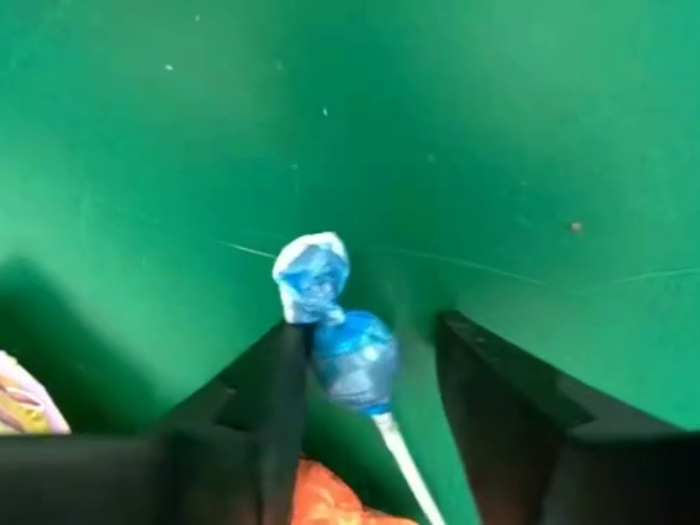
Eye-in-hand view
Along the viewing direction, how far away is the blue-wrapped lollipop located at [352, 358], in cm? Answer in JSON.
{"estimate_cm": 9.6}
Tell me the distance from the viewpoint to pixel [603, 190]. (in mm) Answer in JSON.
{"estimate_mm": 98}
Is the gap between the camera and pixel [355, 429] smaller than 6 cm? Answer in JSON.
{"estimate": false}
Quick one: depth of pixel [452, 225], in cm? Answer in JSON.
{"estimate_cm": 9.9}
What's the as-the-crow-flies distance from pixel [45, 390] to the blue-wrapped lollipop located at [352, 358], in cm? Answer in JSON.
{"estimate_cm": 7.7}
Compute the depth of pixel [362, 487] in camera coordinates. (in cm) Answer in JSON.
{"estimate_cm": 13.0}
